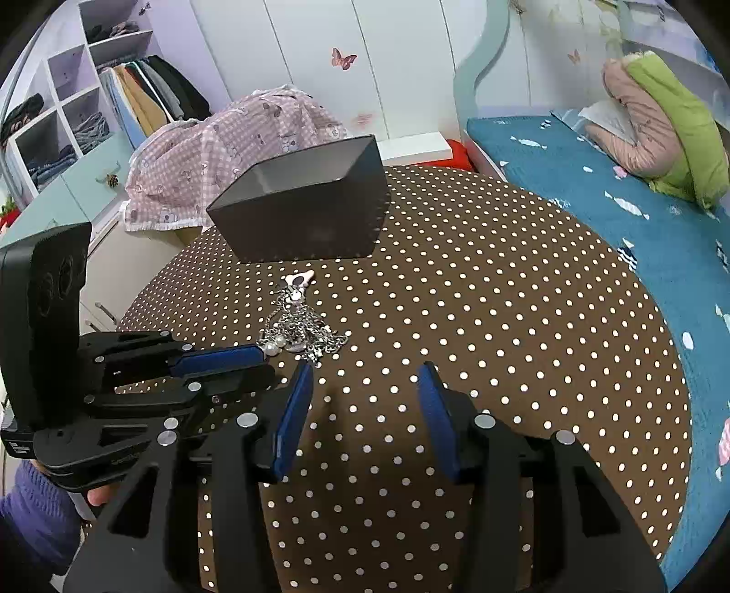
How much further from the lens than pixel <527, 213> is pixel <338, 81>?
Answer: 874 mm
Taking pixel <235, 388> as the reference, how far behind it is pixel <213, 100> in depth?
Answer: 892 mm
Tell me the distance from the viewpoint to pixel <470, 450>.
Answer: 66 mm
